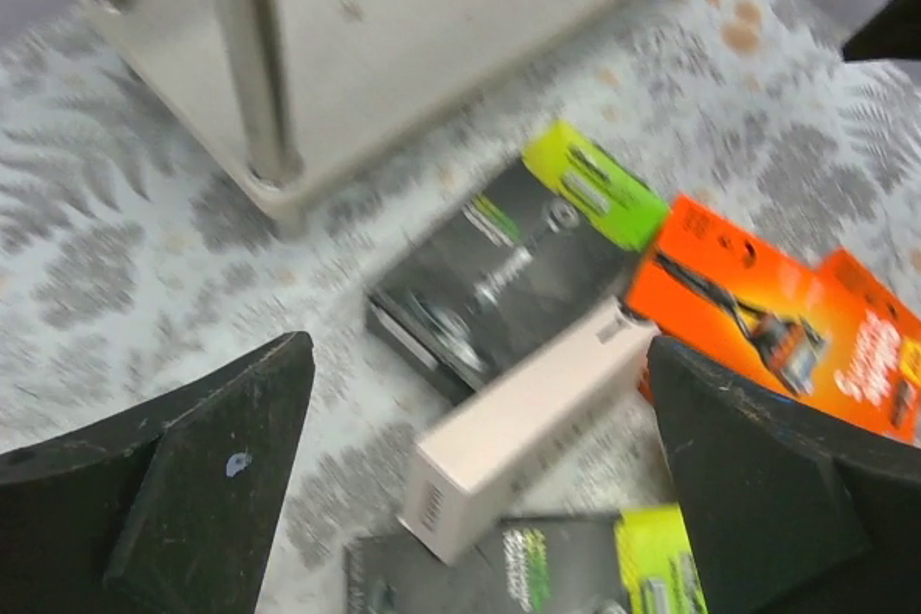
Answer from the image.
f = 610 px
Direction to move the gripper sideways, away from the orange box seen at 719,291: left.
From the camera's view, relative to the white box seen at 474,462, the orange box seen at 719,291 is on the right.
The way the orange box seen at 719,291 must go, vertically in the frame, to land at the white box seen at 474,462 is down.
Pushing the orange box seen at 719,291 to the white box seen at 474,462 moves it, in depth from the camera, closer
